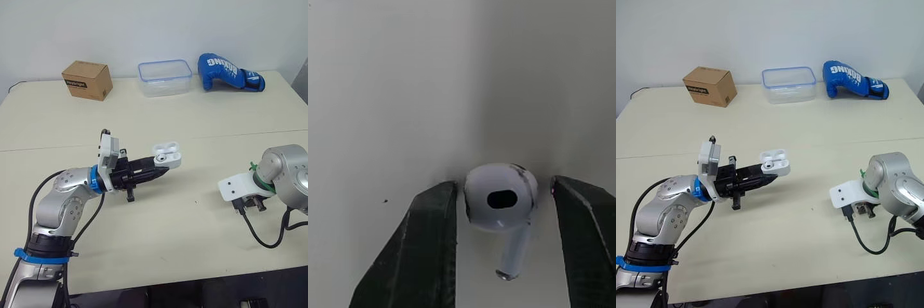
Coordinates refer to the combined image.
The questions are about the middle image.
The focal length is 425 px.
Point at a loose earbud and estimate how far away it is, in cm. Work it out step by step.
Location: (498, 197)
Endpoints: (470, 222), (531, 222)
Size in pixels = 531 - 470 = 61 px
Physical size: about 1.4 cm
Distance = focal length * physical size / size in pixels = 425 * 1.4 / 61 = 9.8 cm
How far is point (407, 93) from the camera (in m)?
0.091
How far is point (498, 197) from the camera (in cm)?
9.3
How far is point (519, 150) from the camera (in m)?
0.098
